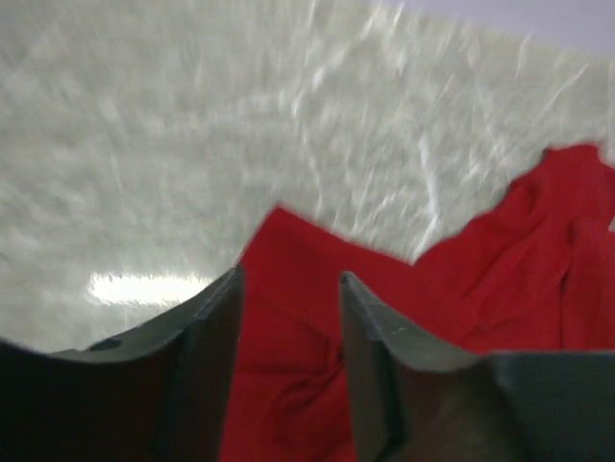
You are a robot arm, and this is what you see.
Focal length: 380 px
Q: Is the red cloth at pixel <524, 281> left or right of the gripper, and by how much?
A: Right by 21.5 cm.
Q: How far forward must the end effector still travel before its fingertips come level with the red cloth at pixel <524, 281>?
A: Roughly 11.5 cm.
